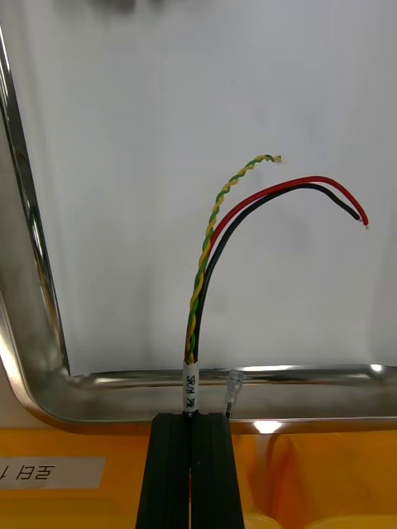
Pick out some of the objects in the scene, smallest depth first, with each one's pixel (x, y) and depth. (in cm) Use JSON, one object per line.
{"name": "yellow plastic bin", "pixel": [114, 504], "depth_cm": 17.9}
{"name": "metal tray", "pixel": [33, 355], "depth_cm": 18.1}
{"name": "yellow plastic bin", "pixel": [312, 478], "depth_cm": 19.8}

